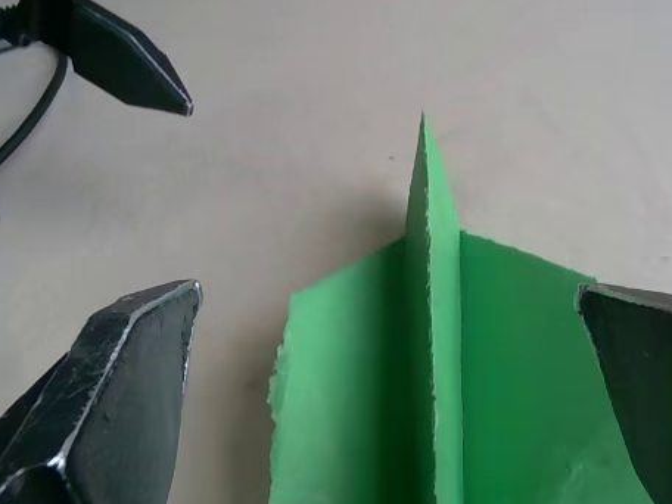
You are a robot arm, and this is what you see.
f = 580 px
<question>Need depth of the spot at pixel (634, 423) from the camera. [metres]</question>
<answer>0.087 metres</answer>
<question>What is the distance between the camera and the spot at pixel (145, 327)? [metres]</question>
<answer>0.079 metres</answer>
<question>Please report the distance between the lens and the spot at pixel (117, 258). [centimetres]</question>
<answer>21.2 centimetres</answer>
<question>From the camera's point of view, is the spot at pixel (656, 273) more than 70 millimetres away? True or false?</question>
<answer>true</answer>
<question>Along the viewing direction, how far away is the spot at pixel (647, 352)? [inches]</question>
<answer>3.2 inches</answer>
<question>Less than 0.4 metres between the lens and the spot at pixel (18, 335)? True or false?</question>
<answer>true</answer>
